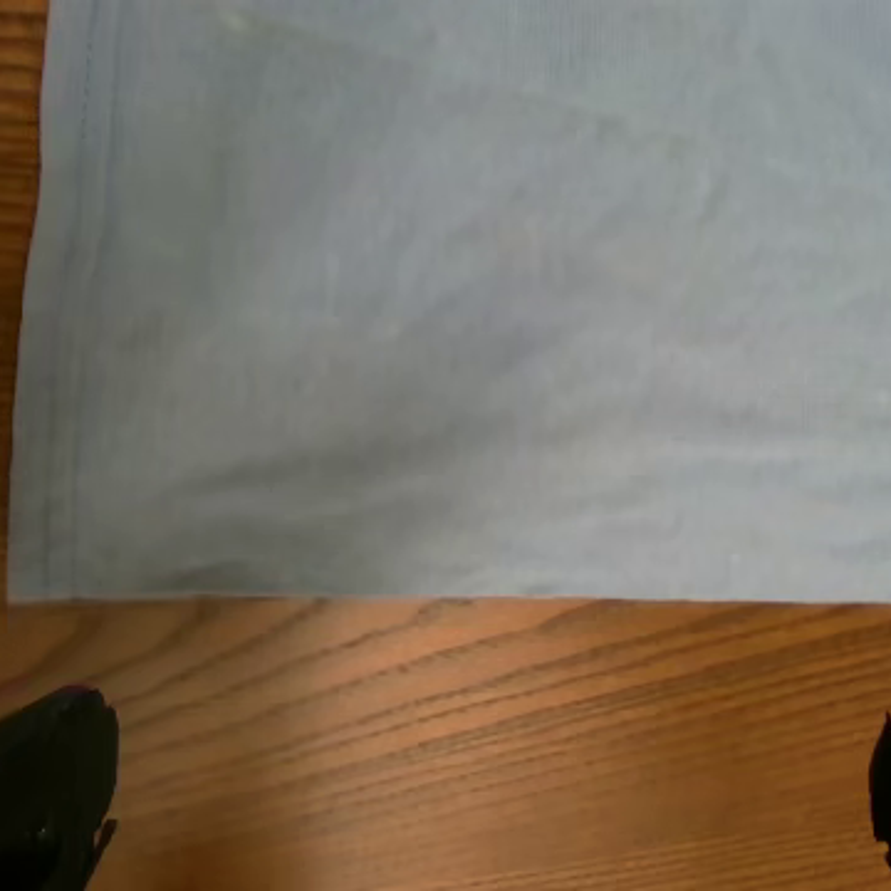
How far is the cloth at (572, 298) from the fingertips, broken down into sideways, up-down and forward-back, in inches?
right by 0.8 inches, then up by 0.4 inches, then forward by 5.9 inches
